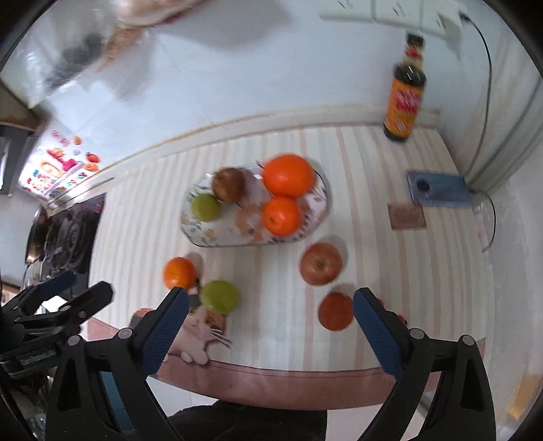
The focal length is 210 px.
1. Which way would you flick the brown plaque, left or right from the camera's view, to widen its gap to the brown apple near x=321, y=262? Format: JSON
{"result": "right"}
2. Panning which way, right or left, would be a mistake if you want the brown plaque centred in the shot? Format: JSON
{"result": "left"}
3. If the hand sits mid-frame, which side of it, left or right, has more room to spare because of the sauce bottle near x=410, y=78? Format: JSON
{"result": "left"}
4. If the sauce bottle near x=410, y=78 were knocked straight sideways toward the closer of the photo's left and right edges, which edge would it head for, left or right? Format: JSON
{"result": "right"}
